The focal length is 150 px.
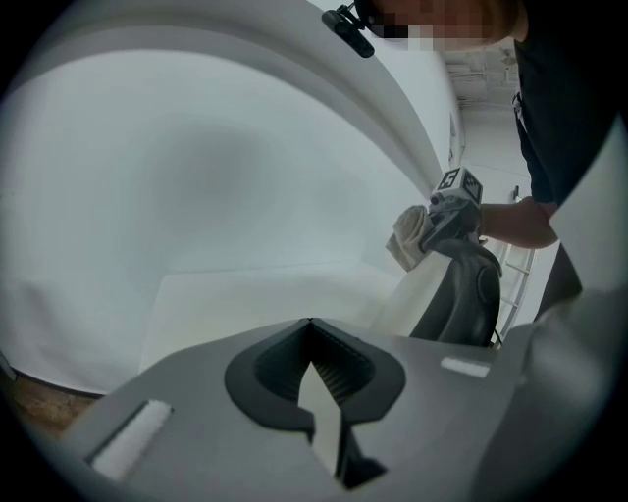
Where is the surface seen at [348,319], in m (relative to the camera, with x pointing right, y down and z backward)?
(0.081, 0.157, -0.312)

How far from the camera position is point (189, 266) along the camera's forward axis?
1.059ft

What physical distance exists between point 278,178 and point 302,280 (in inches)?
11.95

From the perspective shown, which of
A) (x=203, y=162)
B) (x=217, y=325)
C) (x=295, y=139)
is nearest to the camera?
(x=217, y=325)

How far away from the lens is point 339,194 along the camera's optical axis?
0.522 metres

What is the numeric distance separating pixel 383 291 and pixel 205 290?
1.722 feet

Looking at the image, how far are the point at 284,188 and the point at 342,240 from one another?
342 mm

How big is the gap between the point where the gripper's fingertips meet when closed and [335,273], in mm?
446

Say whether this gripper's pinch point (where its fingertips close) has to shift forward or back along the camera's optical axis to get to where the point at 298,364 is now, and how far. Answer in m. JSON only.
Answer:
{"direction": "back", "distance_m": 0.020}

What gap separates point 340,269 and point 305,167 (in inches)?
15.72

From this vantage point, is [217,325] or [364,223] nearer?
[217,325]

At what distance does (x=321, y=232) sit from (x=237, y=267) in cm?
30.8

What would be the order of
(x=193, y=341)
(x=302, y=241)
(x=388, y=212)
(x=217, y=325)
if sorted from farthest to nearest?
(x=388, y=212) → (x=302, y=241) → (x=217, y=325) → (x=193, y=341)

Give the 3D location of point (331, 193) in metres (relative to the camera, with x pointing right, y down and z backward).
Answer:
(0.063, -0.199, -0.500)

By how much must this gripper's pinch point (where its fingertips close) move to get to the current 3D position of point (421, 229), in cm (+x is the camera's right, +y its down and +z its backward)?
(15.6, -8.4, -8.4)

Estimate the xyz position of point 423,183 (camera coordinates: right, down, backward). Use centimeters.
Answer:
(88.7, -53.3, -97.2)

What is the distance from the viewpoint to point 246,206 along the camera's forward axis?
361mm

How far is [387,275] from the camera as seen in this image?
645mm

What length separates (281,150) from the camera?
1.153ft

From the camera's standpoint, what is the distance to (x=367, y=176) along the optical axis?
57.3 centimetres

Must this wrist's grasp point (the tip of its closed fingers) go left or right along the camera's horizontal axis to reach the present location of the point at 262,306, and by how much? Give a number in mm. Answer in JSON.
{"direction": "left", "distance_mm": 116}

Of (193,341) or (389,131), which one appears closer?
(193,341)

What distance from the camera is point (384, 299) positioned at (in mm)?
426

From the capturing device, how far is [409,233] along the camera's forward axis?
0.205 metres

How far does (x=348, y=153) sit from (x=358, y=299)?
0.500 meters

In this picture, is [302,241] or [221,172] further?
[302,241]

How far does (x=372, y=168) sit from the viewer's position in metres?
0.571
